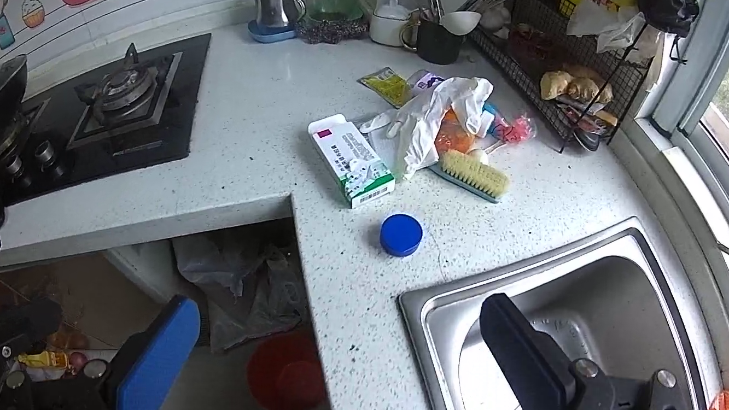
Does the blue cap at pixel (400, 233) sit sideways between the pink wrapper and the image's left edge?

yes

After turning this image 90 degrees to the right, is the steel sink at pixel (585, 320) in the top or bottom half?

bottom

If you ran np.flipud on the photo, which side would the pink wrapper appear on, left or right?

right

